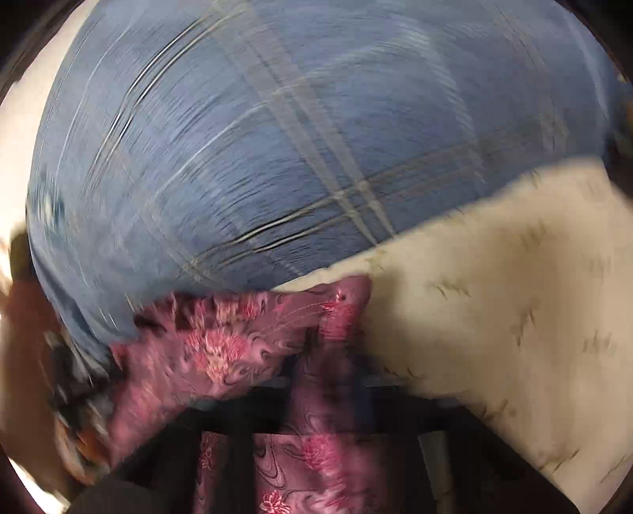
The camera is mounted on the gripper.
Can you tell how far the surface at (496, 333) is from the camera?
9.6 cm

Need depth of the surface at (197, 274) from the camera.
19.9 cm

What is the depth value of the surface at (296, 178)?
13.2 cm

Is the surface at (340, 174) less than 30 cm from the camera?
Yes

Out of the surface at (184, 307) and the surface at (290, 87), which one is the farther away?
The surface at (184, 307)

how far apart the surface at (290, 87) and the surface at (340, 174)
5.5 cm

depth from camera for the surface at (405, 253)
14.9 cm

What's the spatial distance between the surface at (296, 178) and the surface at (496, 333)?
13.6 cm

